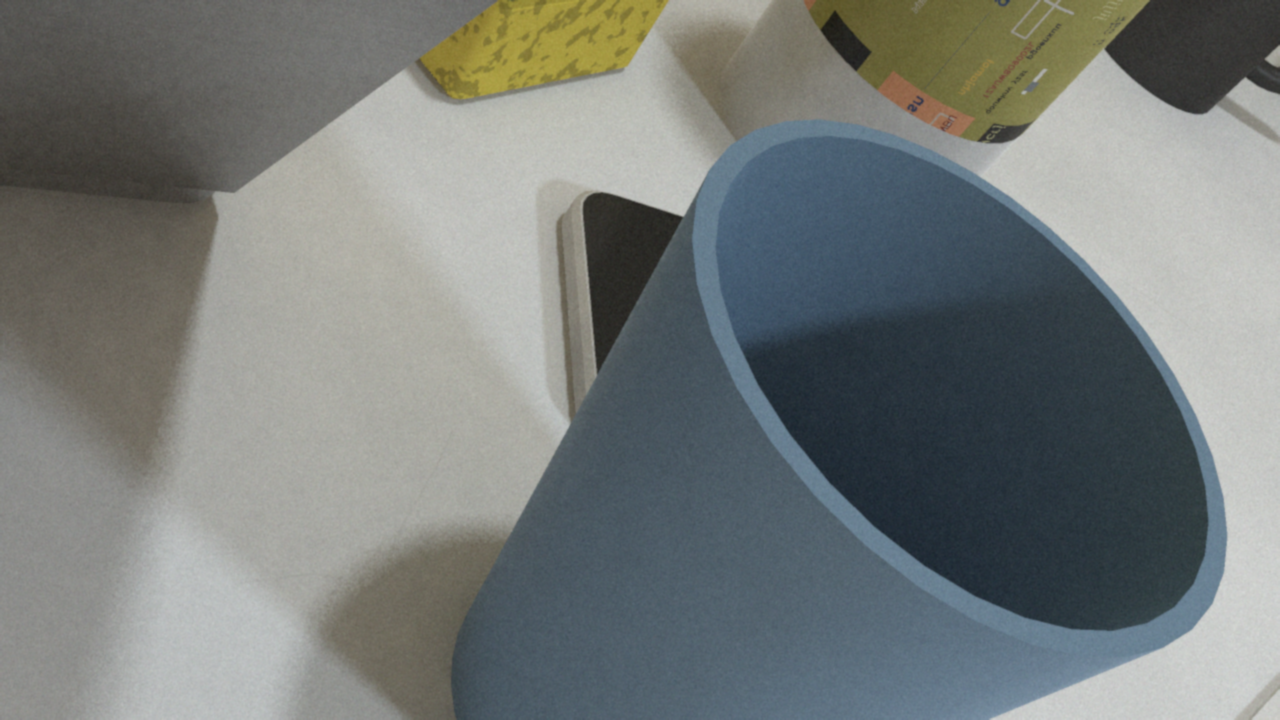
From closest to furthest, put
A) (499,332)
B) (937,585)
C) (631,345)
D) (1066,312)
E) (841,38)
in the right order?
1. (937,585)
2. (631,345)
3. (1066,312)
4. (499,332)
5. (841,38)

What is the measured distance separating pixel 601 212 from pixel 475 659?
4.79 inches

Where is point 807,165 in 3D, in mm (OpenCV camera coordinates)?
(23, -26, 175)

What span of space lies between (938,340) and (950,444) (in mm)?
17

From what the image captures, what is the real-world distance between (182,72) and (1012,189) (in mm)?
297

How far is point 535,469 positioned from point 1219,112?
1.356 feet

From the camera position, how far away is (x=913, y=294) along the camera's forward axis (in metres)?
0.20

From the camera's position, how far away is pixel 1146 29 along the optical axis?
0.51m

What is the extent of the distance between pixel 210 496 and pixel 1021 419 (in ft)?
0.42

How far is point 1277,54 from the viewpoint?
629mm

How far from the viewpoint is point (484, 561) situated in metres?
0.23

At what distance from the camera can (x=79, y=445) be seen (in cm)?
20.7

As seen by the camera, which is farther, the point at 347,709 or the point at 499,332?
the point at 499,332

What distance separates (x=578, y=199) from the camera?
292mm

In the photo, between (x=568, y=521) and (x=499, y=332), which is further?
(x=499, y=332)

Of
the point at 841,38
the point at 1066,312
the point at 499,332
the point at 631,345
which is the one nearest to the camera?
the point at 631,345

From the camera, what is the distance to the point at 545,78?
320 millimetres

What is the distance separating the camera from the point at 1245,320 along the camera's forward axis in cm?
43.7

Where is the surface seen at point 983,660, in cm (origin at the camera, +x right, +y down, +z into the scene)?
(3.6, 3.1, 13.6)

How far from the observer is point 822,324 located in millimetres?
201

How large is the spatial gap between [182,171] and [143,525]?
0.06 metres

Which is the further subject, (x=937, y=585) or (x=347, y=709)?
(x=347, y=709)

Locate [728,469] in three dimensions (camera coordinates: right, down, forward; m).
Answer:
(0.009, 0.012, 0.137)
